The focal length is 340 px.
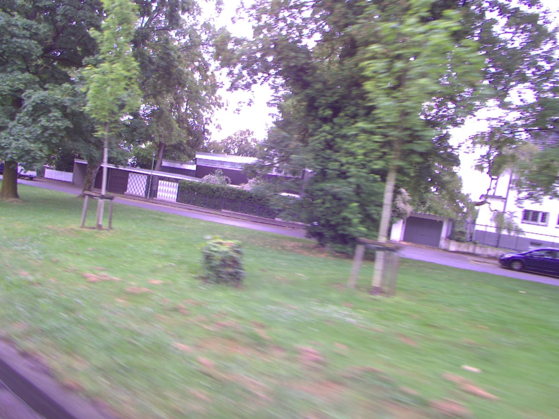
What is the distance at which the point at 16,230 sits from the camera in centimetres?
857

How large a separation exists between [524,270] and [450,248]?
5343 millimetres

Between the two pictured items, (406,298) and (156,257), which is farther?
(156,257)

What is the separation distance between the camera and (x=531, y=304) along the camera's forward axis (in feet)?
25.1

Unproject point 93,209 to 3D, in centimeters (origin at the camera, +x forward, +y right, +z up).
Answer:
(1748, -949, 0)

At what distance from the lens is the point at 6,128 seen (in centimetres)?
1241

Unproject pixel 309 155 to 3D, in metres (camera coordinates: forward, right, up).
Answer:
(11.64, 0.99, 1.75)

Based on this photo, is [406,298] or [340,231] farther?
[340,231]

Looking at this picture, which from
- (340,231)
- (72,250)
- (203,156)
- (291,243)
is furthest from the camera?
(203,156)

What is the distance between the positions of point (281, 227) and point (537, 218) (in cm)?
2063

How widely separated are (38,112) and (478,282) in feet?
51.8

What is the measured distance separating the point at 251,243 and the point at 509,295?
319 inches

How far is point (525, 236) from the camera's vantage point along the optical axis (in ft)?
81.8

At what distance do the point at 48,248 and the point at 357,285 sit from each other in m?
6.43

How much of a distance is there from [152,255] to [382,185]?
8.07 metres

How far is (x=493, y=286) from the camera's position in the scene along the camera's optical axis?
32.4 ft

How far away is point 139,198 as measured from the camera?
122 feet

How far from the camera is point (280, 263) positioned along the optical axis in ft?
29.2

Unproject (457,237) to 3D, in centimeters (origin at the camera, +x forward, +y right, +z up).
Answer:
(2532, 1299, -200)

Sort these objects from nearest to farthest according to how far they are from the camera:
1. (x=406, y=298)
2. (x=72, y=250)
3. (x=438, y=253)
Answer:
(x=406, y=298) < (x=72, y=250) < (x=438, y=253)

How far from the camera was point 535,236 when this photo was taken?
27.8m

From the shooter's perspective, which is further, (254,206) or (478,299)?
(254,206)

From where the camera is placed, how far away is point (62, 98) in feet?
42.2
